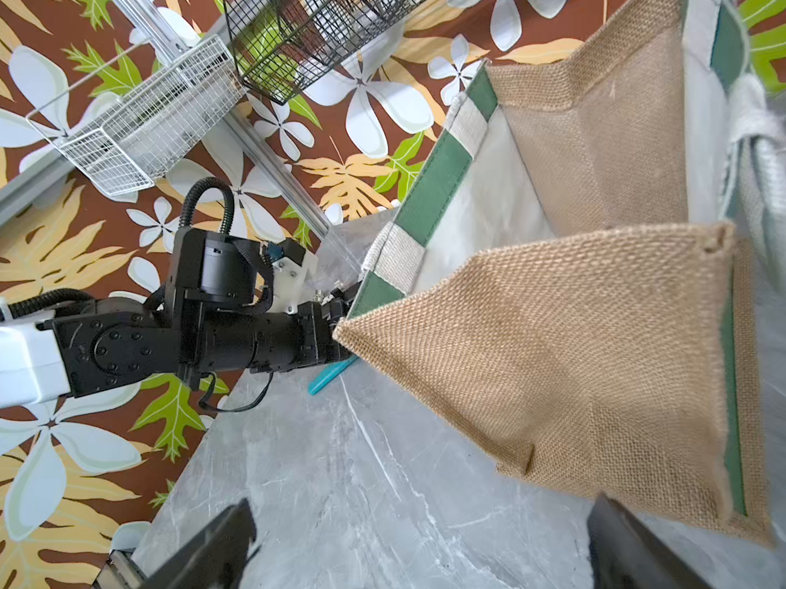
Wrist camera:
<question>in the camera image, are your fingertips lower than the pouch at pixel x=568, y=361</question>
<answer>Yes.</answer>
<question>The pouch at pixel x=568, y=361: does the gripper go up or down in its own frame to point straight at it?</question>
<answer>The gripper should go down.</answer>
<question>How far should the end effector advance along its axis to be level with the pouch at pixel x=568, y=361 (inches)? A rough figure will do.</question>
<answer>Approx. 5 inches.</answer>
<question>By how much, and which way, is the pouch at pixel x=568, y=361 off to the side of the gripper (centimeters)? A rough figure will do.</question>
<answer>That's 9 centimeters to the right.</answer>
